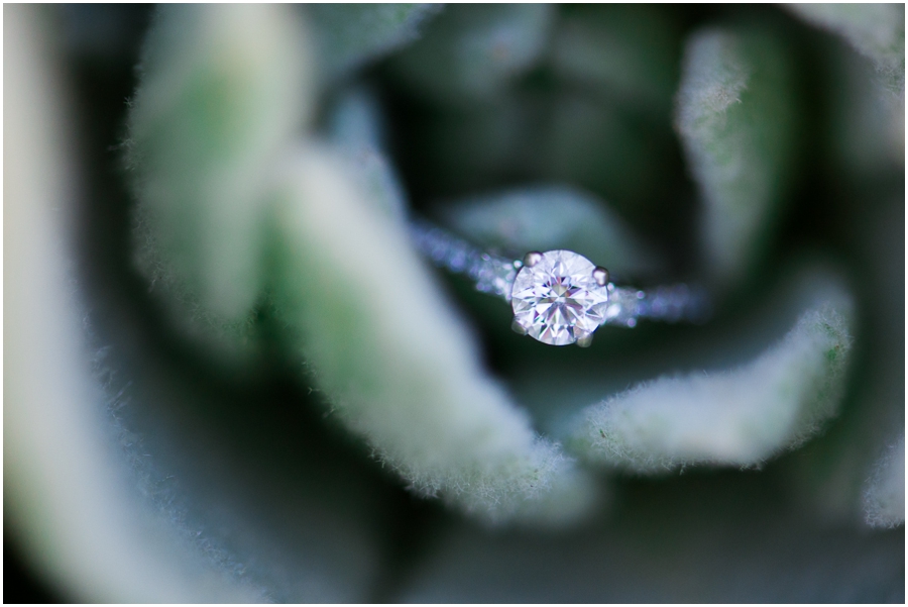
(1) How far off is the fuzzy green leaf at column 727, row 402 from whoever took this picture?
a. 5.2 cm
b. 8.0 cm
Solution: a
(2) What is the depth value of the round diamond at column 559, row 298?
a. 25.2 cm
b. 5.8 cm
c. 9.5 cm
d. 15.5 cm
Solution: b
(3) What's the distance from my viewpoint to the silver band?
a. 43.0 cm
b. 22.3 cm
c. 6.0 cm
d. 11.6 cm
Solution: c
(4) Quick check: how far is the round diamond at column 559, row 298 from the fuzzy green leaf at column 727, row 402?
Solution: 1.2 cm
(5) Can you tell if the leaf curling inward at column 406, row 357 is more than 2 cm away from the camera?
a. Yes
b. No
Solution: a
